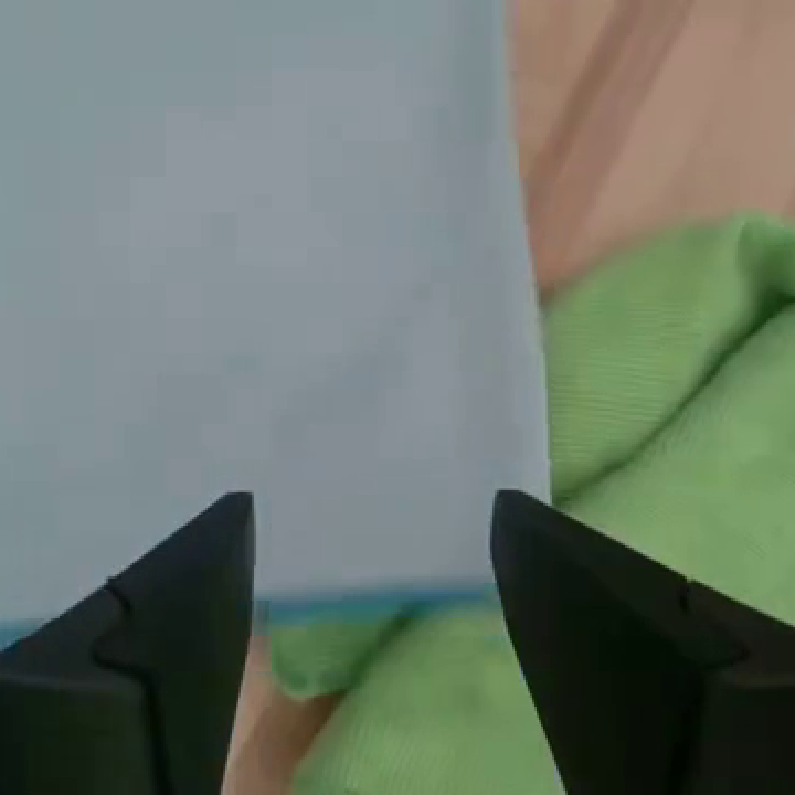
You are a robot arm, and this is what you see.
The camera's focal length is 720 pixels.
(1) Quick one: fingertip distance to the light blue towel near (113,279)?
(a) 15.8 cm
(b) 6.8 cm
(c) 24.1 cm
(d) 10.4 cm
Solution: (d)
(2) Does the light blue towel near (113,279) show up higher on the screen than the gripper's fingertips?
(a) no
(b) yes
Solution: (b)
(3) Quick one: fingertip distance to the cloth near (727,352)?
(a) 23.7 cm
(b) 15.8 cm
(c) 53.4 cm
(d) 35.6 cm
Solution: (b)
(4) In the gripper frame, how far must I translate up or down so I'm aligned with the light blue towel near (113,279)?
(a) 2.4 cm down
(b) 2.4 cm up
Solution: (b)
